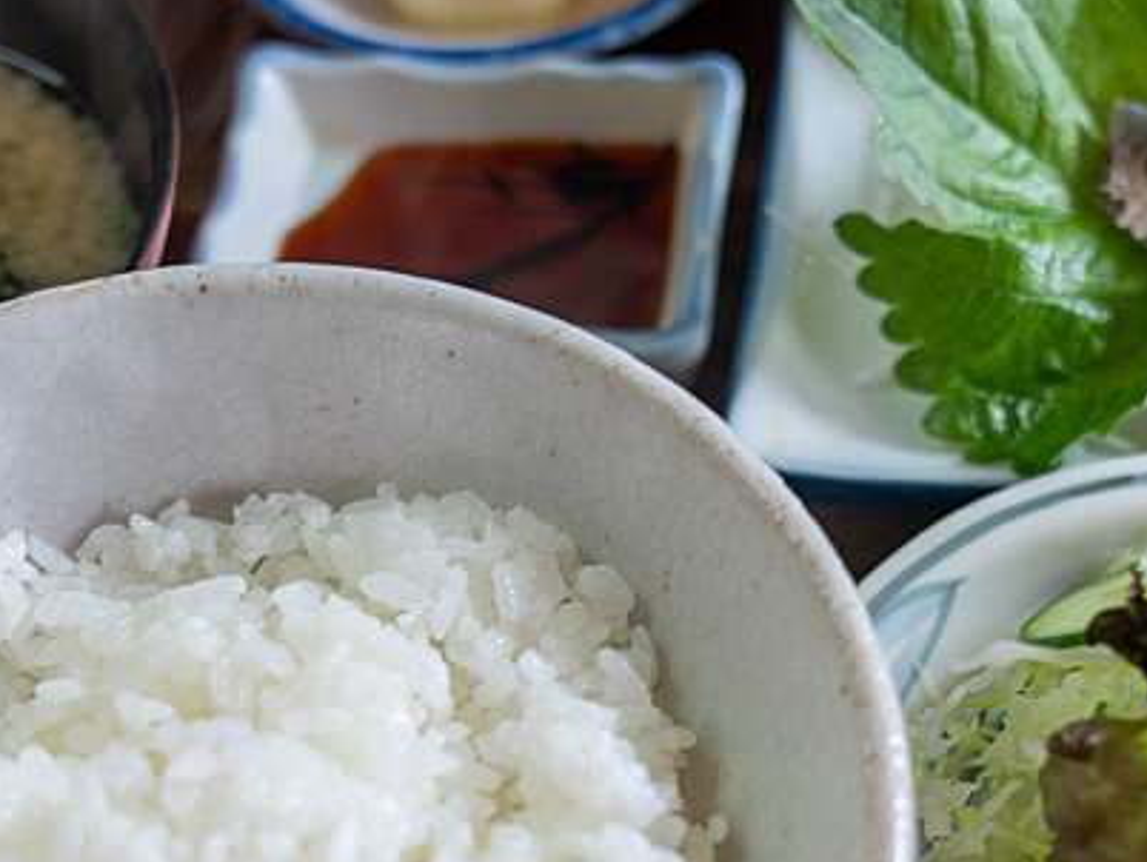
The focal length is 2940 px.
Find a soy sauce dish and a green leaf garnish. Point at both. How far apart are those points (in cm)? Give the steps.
Soy sauce dish: at (492, 184), depth ≈ 48.8 cm
Green leaf garnish: at (1031, 152), depth ≈ 45.8 cm
Difference across the image ≈ 8.9 cm
Depth difference = 48.8 - 45.8 = 3.0 cm
Total distance = √(difference across the image² + depth difference²) = √(8.9² + 3.0²) = 9.4 cm
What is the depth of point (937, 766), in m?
0.40
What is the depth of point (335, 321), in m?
0.38
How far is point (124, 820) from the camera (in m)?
0.35
